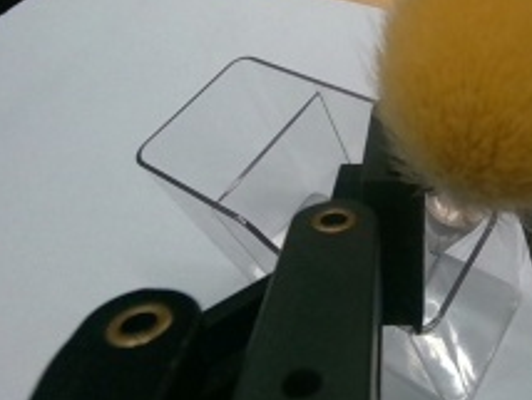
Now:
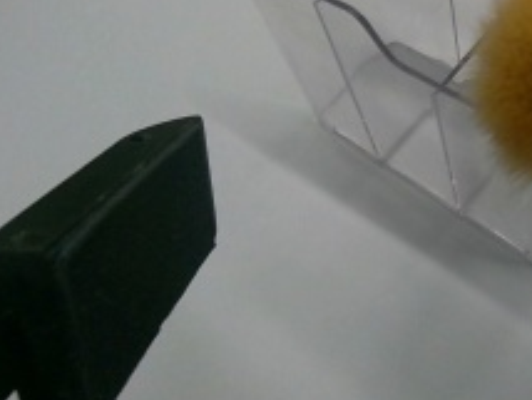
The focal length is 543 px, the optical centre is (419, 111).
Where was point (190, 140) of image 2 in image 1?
on the gripper
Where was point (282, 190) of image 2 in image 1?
hidden
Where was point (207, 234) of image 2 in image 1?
on the gripper
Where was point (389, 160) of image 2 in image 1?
hidden
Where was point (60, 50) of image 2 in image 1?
[3, 225]
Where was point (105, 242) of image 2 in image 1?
on the gripper
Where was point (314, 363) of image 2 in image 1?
out of view
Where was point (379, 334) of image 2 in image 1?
out of view
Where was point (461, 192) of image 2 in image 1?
hidden
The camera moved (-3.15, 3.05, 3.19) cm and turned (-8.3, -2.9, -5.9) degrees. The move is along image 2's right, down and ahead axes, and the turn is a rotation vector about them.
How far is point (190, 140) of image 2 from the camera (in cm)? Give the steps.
In image 1: it moves with the camera, so can't triangulate
Depth by eye ~ 8.4 cm
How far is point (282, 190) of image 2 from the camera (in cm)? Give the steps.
In image 1: hidden, so can't triangulate
Depth by eye ~ 23.4 cm
